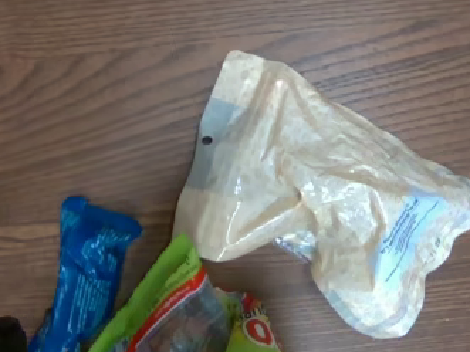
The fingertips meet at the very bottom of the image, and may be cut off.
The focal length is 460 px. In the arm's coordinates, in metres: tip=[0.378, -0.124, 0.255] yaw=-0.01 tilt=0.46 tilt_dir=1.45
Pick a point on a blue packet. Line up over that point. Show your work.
Blue packet: at (98, 232)
Where the gripper would land: (243, 233)
Error right in the picture ~ -0.100 m
Error up in the picture ~ -0.001 m
Picture right, in the arm's axes = (cos(yaw), sin(yaw)) = (cos(-0.01), sin(-0.01)) = (1.000, -0.010)
Picture up, in the arm's axes = (-sin(yaw), cos(yaw)) = (0.010, 1.000)
Move = error right * picture right + error up * picture up = -0.100 * (1.000, -0.010) + (-0.001) * (0.010, 1.000) = (-0.100, 0.000) m
Goal = tip + move = (0.378, -0.124) + (-0.100, 0.000) = (0.278, -0.124) m
Length of the move = sqrt((-0.100)**2 + 0.000**2) = 0.100 m
Lined up before moving (within 0.02 m)? 0.100 >= 0.02, so no
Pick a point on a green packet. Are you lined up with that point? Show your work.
Green packet: at (186, 351)
Where the gripper would land: (243, 233)
Error right in the picture ~ -0.035 m
Error up in the picture ~ -0.074 m
Picture right, in the arm's axes = (cos(yaw), sin(yaw)) = (cos(-0.01), sin(-0.01)) = (1.000, -0.010)
Picture up, in the arm's axes = (-sin(yaw), cos(yaw)) = (0.010, 1.000)
Move = error right * picture right + error up * picture up = -0.035 * (1.000, -0.010) + (-0.074) * (0.010, 1.000) = (-0.036, -0.074) m
Goal = tip + move = (0.378, -0.124) + (-0.036, -0.074) = (0.342, -0.198) m
Length of the move = sqrt((-0.036)**2 + (-0.074)**2) = 0.082 m
Lined up (within 0.02 m)? 0.082 >= 0.02, so no
